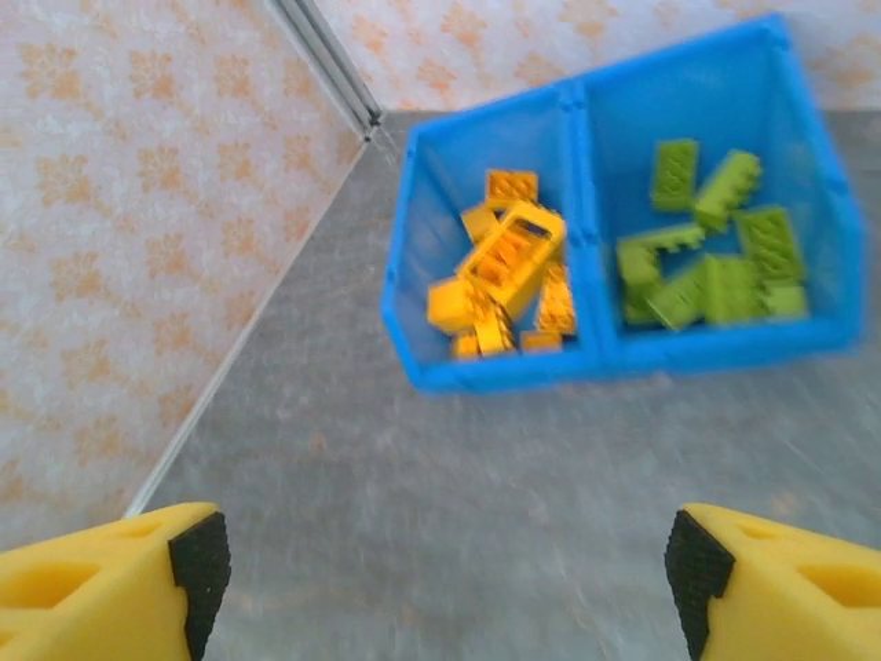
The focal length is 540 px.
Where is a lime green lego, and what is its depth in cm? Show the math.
Pixel: (675, 178)
Opposite edges: (654, 172), (695, 177)
Apparent size = sqrt((695 - 654)^2 + (177 - 172)^2) = 41 px
Physical size: about 3.4 cm
Depth = focal length * physical size / apparent size = 540 * 3.4 / 41 = 44.8 cm
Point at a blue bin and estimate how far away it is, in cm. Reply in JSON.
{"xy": [730, 90], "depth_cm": 43.0}
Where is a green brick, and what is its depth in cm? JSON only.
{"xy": [766, 233], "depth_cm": 40.6}
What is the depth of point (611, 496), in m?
0.382
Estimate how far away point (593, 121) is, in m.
0.455
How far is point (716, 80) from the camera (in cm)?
42.6
